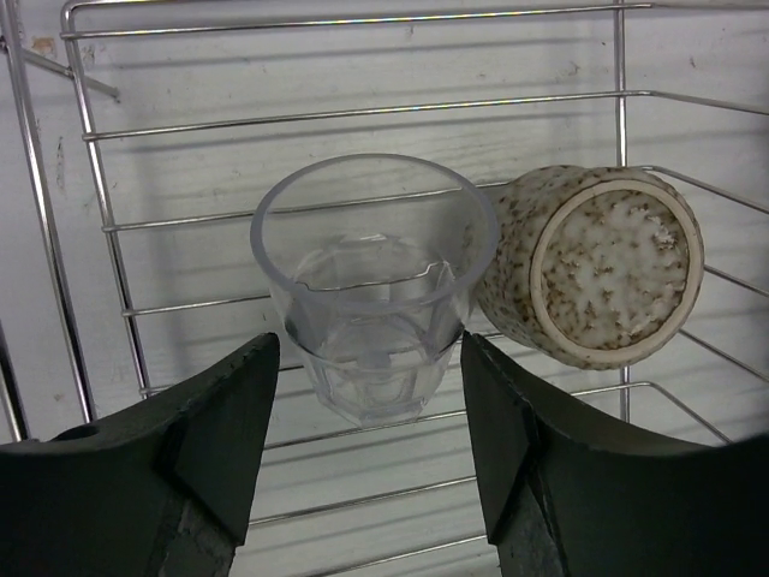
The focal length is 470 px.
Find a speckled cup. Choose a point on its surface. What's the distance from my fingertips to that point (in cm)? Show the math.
Where the fingertips would meet: at (366, 369), depth: about 14.8 cm
Speckled cup: at (591, 281), depth: about 14.8 cm
Ahead = object depth - fingertip depth = 14.8 - 14.8 = 0.0 cm
Right of the fingertips: about 7.1 cm
Down from the fingertips: about -2.8 cm
Distance = sqrt(ahead^2 + right^2 + down^2) = sqrt(0.0^2 + 7.1^2 + (-2.8)^2) = 7.6 cm
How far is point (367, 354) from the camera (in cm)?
13.5
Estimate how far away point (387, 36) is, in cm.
18.8
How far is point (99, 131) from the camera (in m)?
0.175
